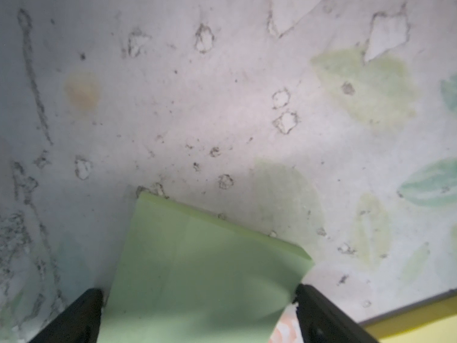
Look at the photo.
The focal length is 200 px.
Aligning the claw with the green sticky note at column 208, row 279 in the tool frame takes 0.004 meters to the right and 0.013 meters up.
The photo places the green sticky note at column 208, row 279 at a depth of 0.085 meters.
